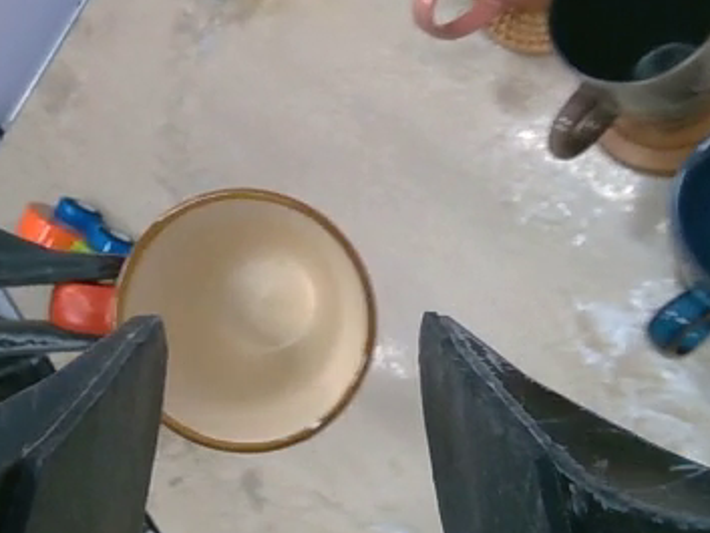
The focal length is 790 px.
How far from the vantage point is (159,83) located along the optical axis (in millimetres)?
572

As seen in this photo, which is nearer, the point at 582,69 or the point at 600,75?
the point at 582,69

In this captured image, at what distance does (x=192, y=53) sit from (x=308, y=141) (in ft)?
0.45

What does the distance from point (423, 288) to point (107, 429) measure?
1.095 feet

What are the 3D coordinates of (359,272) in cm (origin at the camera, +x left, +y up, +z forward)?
(-0.1, -0.1, 19.4)

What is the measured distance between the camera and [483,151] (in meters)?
0.43

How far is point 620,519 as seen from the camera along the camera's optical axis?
0.191 feet

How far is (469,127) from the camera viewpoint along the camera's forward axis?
0.43 meters

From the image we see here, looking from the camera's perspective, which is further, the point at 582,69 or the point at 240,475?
the point at 240,475

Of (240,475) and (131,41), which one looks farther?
(131,41)

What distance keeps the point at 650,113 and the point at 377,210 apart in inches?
6.60

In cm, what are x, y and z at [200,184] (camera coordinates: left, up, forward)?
(10.5, 5.6, 53.0)

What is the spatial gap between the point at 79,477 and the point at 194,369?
0.358 ft

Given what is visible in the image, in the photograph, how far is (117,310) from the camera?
19.1 centimetres

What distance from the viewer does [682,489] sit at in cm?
7.1

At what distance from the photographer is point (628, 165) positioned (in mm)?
381

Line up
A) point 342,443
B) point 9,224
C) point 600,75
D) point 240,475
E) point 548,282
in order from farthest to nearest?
point 9,224, point 240,475, point 342,443, point 548,282, point 600,75

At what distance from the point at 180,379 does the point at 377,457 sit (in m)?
0.24

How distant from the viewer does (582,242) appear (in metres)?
0.39

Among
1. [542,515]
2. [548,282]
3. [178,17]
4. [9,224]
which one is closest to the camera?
[542,515]

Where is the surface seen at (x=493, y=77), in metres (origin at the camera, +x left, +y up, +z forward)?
(-0.075, 0.103, 0.432)

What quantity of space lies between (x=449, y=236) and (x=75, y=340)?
26.2 cm

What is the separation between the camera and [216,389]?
0.20 m
